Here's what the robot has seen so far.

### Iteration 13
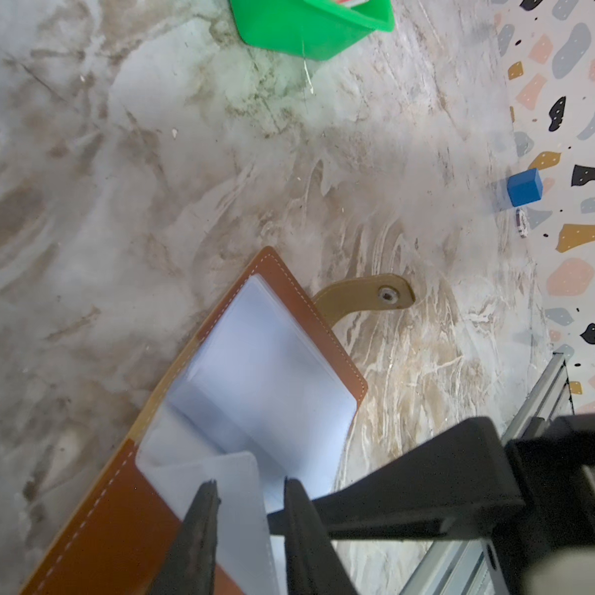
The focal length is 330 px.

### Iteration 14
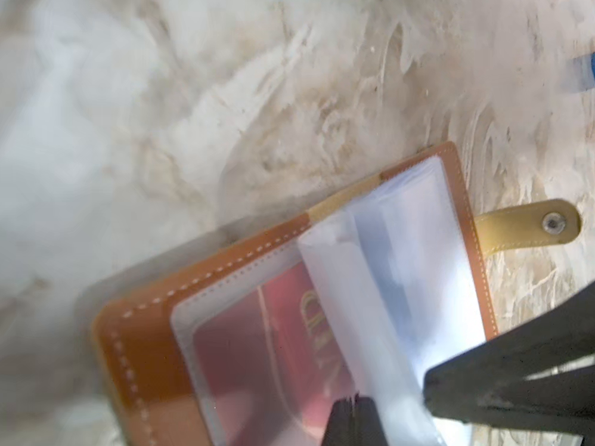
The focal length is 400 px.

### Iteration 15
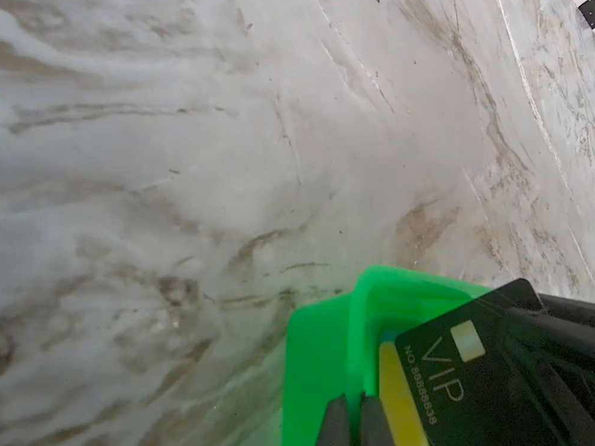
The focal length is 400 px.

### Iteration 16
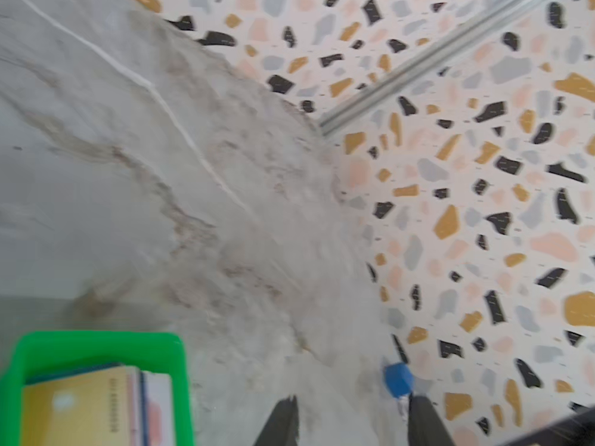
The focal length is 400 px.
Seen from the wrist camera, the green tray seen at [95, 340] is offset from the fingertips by 13.7 cm left.
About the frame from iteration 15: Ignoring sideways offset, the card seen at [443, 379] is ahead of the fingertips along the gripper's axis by 3.0 cm.
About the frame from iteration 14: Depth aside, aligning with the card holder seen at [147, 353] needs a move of 4.5 cm left and 2.0 cm up.
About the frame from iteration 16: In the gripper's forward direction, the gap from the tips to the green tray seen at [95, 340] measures 9.5 cm.
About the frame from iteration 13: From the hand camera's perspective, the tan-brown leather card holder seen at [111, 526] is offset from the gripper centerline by 2.1 cm down.
